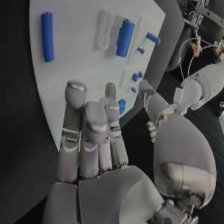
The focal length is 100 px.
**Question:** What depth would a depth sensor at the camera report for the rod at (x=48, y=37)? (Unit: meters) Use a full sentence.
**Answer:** Along the camera's viewing axis, the rod at (x=48, y=37) is 0.096 metres out.

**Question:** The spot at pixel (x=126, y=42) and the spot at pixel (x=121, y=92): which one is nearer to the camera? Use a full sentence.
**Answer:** From the camera's viewpoint, the closer of the spot at pixel (x=126, y=42) and the spot at pixel (x=121, y=92) is the spot at pixel (x=126, y=42).

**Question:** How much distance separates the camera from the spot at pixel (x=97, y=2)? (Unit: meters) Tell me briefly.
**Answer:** The spot at pixel (x=97, y=2) sits 0.120 metres from the camera.

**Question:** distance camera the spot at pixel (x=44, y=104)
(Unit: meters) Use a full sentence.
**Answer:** The spot at pixel (x=44, y=104) appears at a camera distance of 0.156 metres.

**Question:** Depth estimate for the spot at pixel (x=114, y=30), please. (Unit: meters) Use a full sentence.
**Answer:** The distance from the camera to the spot at pixel (x=114, y=30) is 0.173 metres.

